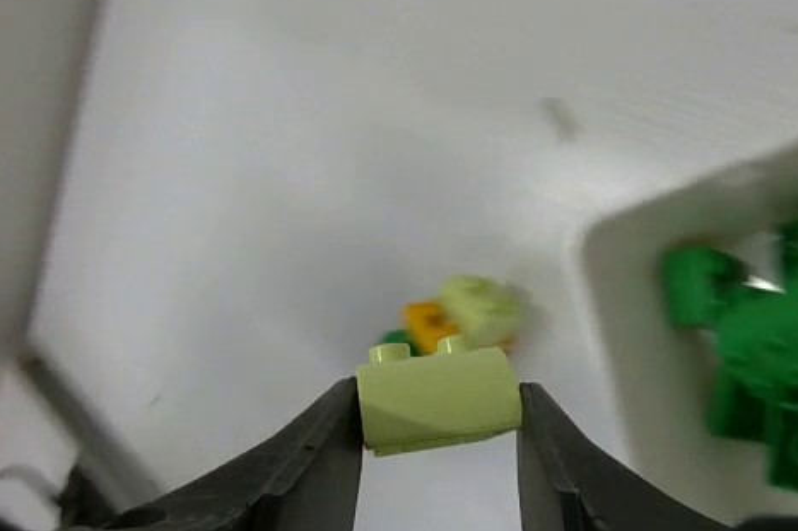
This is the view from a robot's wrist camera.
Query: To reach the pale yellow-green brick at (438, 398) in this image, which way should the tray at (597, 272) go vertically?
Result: down
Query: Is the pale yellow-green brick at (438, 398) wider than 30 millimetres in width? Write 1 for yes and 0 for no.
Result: 0
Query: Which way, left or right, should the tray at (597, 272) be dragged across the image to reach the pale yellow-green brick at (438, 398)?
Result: left
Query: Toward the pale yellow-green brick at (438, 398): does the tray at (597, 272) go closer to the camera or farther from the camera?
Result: closer
